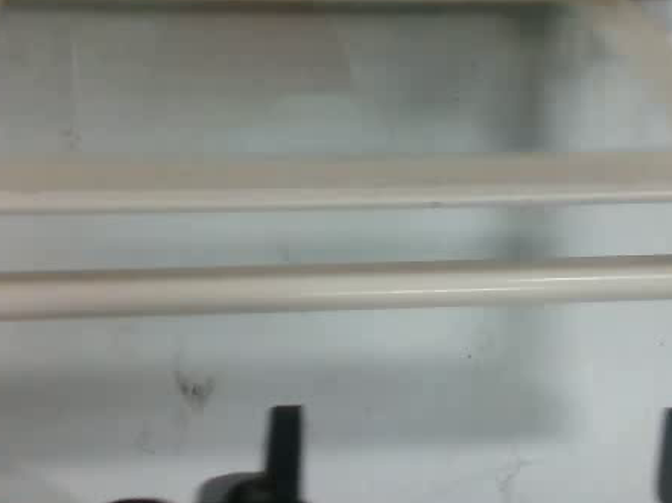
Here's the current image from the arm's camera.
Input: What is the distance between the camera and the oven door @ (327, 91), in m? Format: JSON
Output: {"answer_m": 0.564}
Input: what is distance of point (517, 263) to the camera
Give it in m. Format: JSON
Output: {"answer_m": 0.392}
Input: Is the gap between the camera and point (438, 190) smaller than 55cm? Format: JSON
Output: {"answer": true}
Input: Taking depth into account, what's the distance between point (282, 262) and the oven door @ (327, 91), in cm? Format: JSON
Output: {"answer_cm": 12.2}
